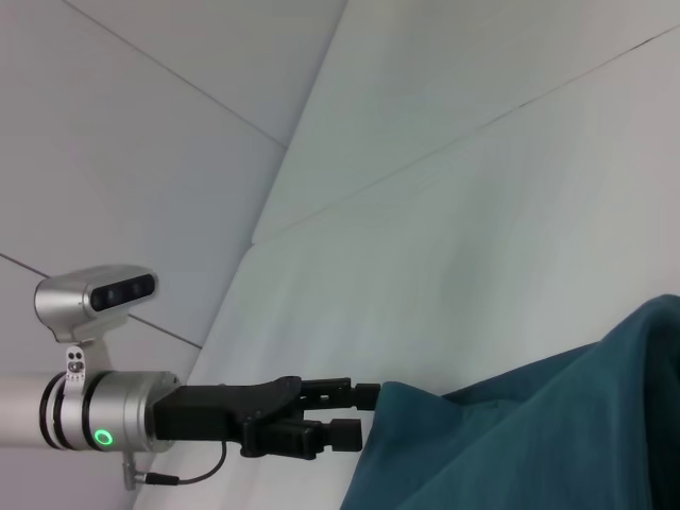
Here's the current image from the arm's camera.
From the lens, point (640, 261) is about 37.3 centimetres away.
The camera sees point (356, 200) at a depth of 76.1 centimetres.
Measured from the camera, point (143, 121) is 99.6 centimetres away.
